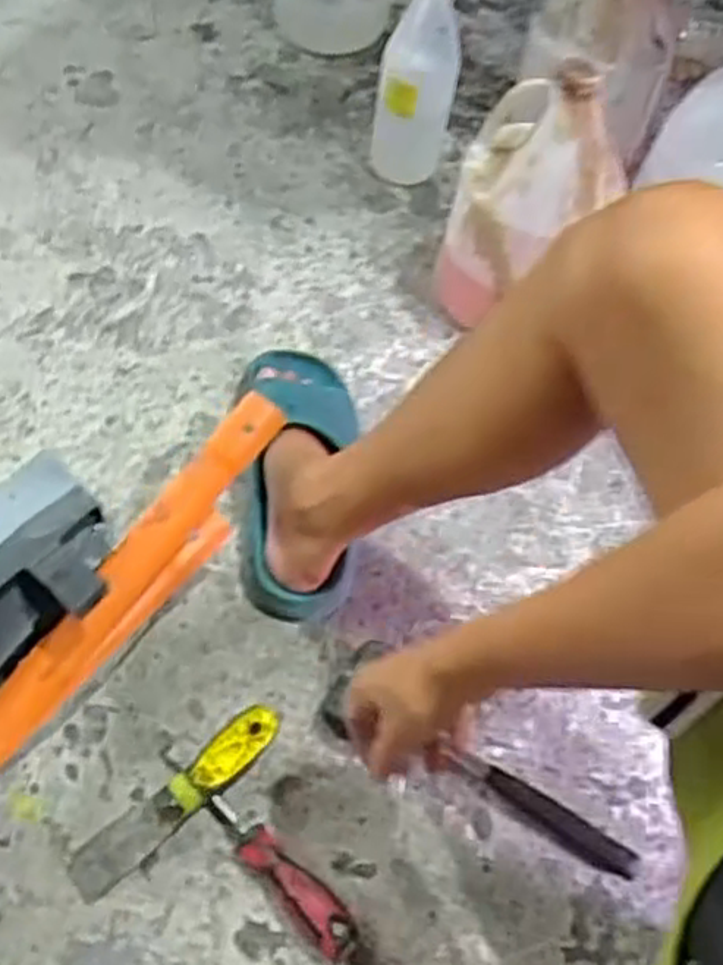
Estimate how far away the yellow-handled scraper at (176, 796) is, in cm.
72.7
